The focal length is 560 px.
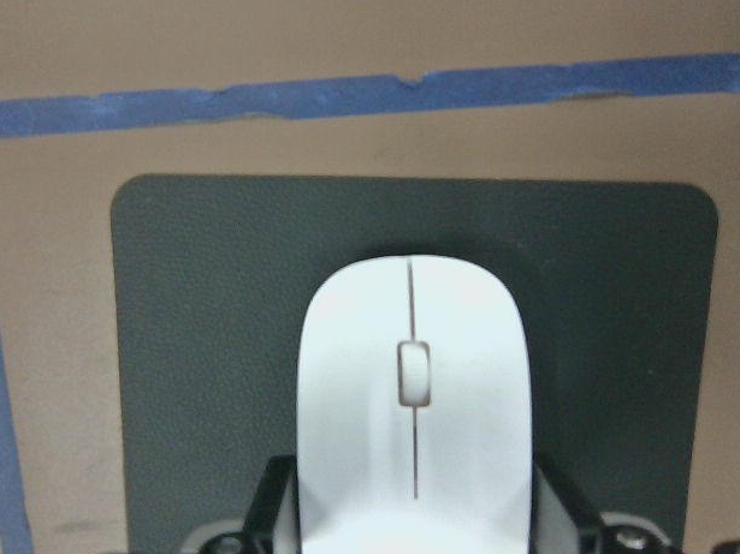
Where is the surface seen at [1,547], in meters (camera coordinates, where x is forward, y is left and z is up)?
(0.170, 0.114, -0.084)

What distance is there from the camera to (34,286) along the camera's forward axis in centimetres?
15.9

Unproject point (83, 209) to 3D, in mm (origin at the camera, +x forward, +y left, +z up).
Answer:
(156, 80, 19)

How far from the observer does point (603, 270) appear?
155 millimetres

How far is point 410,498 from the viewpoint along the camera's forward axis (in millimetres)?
135

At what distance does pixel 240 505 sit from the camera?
6.55 inches

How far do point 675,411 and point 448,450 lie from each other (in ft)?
0.240

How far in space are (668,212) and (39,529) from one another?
206mm

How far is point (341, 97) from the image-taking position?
151mm

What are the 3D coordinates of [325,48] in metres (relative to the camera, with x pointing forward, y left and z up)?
(0.149, 0.012, 0.061)

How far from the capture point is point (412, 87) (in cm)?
15.0

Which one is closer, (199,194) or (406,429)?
(406,429)

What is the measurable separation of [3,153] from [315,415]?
0.114 metres

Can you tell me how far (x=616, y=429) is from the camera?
0.161 m

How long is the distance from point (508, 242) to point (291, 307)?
6.3 centimetres

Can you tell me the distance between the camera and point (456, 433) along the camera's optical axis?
13.5cm

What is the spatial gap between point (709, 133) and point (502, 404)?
3.64 inches

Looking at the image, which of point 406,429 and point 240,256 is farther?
point 240,256

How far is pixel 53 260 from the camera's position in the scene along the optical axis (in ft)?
0.520

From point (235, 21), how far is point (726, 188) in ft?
0.459

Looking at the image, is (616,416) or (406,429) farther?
(616,416)
